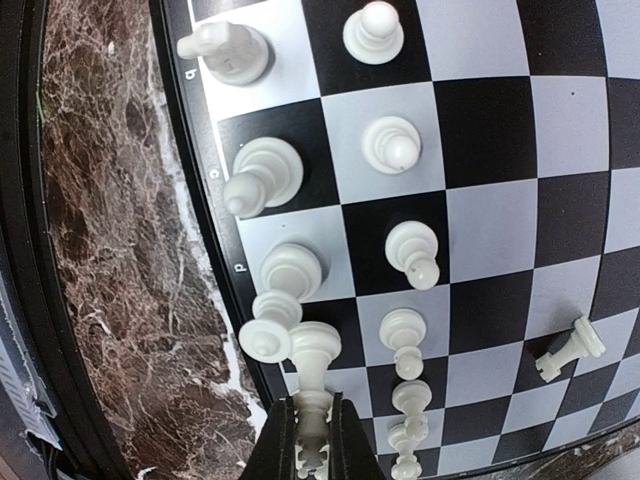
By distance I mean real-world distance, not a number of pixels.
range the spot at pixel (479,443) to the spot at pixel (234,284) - 143 mm
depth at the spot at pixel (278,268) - 99 mm
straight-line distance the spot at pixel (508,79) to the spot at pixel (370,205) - 57 mm
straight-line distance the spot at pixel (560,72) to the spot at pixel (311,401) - 123 mm
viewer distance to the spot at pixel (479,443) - 137 mm
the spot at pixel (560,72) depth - 76 mm
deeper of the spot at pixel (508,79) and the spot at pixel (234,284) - The spot at pixel (234,284)
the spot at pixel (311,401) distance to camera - 89 mm
